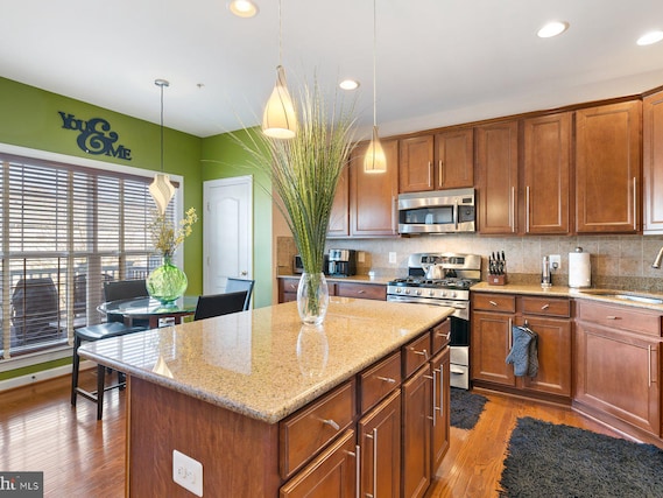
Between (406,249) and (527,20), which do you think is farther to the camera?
(406,249)

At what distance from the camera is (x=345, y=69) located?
291 centimetres

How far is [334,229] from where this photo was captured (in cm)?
430

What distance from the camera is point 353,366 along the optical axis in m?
1.12

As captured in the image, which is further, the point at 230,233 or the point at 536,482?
the point at 230,233

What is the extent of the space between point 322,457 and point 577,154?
10.4 ft

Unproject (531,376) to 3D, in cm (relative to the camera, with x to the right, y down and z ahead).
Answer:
(161, 102, 294)

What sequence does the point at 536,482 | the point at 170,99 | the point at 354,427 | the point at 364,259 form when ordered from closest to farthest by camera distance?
the point at 354,427 < the point at 536,482 < the point at 170,99 < the point at 364,259

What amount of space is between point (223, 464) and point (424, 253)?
336cm

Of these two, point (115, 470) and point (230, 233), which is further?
point (230, 233)

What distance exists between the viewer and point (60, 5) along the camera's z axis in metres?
2.17

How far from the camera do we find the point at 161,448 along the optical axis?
1.10 meters

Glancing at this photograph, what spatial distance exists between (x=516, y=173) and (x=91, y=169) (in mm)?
4113

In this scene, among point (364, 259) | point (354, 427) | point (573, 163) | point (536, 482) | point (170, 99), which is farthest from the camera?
point (364, 259)

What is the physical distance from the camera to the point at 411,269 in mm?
4041

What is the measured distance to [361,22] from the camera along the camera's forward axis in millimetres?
2297

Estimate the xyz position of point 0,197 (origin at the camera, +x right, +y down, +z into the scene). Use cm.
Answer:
(-279, -43, 315)

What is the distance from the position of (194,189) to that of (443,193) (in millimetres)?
3102

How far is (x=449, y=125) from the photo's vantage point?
373cm

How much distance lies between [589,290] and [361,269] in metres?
2.27

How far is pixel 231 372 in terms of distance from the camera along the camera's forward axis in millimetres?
1083

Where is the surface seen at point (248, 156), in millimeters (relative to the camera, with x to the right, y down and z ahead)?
(-982, -1097, 4410)

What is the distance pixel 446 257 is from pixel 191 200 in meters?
3.22
